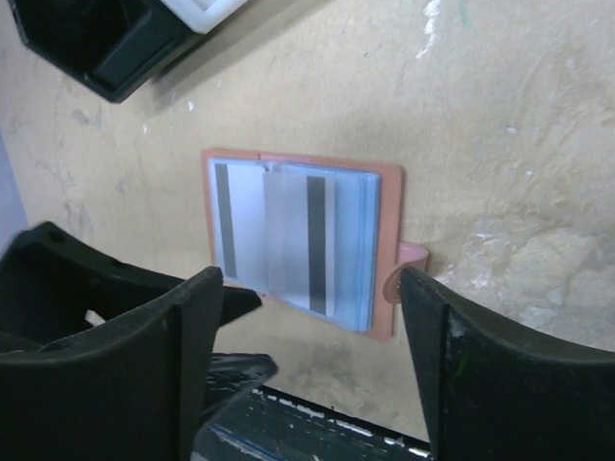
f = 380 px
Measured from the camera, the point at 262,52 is 235 millimetres away.
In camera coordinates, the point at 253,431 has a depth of 338 millimetres.
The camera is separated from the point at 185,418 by 107 millimetres.
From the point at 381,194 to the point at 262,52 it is 116 millimetres.
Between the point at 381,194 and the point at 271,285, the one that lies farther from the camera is the point at 271,285.
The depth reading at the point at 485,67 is 161 millimetres.
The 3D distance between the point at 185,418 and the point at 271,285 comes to 167 millimetres.
